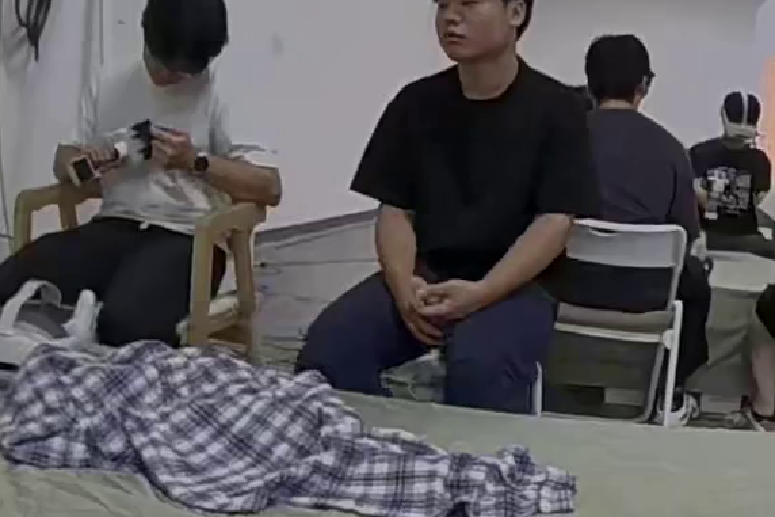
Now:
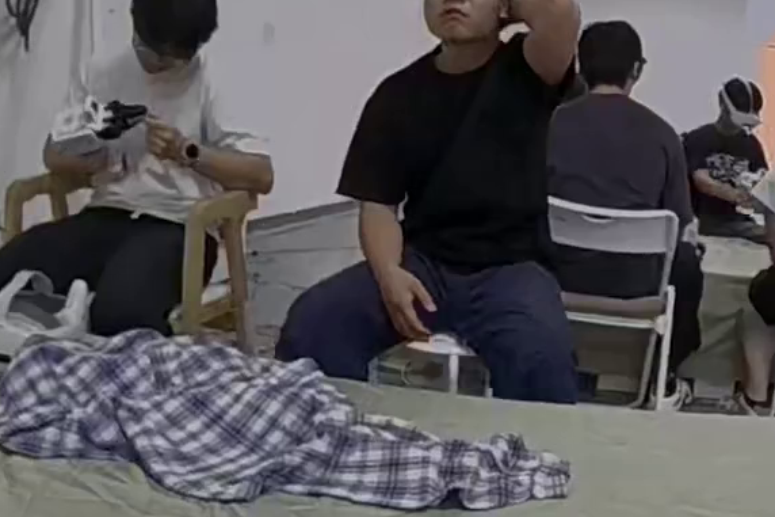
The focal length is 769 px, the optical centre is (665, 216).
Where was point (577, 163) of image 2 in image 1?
[586, 178]
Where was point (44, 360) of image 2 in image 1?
[51, 369]
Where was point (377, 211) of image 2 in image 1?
[392, 223]
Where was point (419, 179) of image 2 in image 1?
[430, 192]
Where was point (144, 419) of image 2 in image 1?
[151, 430]
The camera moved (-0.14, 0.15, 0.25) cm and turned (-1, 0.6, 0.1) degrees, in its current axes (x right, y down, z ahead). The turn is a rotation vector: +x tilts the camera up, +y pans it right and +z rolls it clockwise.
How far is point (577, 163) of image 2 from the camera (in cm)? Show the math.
Match in image 1: (586, 178)
Lens distortion: small
Without the rotation = (586, 178) rotated by (1, -0.6, -0.1) degrees = (578, 165)
Disparity in y = 165 - 163 = 2 px, too small to triangulate
Depth: about 201.2 cm
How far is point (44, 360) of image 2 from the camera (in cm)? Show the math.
Match in image 1: (51, 369)
Lens distortion: too large to triangulate
Depth: about 75.5 cm
